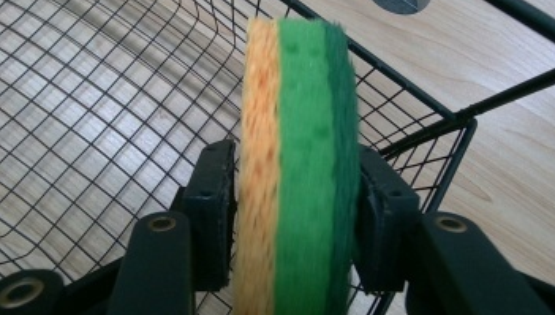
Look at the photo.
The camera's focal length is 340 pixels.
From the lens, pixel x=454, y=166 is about 11.3 centimeters away.
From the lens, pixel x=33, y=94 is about 16.7 centimeters away.
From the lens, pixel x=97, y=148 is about 16.6 centimeters away.
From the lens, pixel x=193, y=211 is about 7.1 centimeters away.
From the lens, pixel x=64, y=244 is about 15.5 centimeters away.
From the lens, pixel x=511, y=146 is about 21.3 centimeters away.
